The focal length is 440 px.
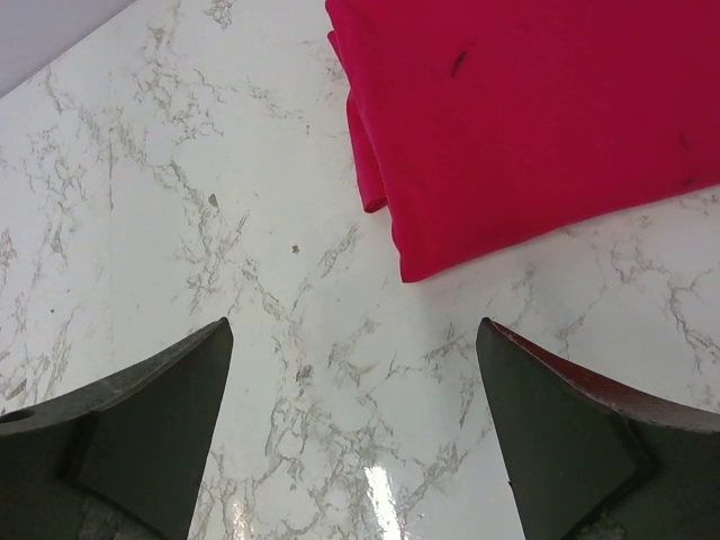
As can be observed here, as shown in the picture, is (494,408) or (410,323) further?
(410,323)

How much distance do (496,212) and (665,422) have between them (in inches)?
6.51

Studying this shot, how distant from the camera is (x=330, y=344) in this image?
0.874 ft

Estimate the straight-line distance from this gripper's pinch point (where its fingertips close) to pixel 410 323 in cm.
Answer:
10.7

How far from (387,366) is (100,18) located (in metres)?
0.54

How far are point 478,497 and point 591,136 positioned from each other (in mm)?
183

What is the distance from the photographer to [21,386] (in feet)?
1.22

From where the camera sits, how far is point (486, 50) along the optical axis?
0.812 ft

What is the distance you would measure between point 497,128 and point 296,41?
216 millimetres

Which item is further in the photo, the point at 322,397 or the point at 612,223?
the point at 322,397

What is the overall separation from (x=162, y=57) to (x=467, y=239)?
38.3 cm

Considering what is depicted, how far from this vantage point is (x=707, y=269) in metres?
0.20

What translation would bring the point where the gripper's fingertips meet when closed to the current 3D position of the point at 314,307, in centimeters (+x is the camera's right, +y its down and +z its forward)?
(-2.6, 0.2, 13.0)

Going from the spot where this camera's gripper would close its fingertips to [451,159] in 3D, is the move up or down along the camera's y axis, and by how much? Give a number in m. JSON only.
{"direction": "up", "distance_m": 0.080}

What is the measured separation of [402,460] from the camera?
230 millimetres

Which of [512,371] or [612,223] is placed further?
[612,223]

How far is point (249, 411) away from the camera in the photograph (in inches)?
10.83

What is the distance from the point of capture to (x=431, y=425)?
22.9 cm

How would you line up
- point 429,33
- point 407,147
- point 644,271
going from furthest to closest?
point 429,33 > point 407,147 > point 644,271

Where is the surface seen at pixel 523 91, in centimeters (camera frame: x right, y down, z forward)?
(8.8, -9.5, 23.1)

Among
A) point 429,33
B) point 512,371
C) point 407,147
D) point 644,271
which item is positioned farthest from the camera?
point 429,33

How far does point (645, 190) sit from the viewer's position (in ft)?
0.66

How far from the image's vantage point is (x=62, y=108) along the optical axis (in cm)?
48.8

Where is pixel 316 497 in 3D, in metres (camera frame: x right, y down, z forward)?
(-0.023, 0.125, 0.241)

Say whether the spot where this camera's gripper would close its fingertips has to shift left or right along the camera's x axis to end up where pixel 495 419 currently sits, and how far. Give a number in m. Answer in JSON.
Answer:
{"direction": "right", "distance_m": 0.044}

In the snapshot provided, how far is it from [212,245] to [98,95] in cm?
27.4

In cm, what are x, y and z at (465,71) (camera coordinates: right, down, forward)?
(6.1, -11.3, 24.8)
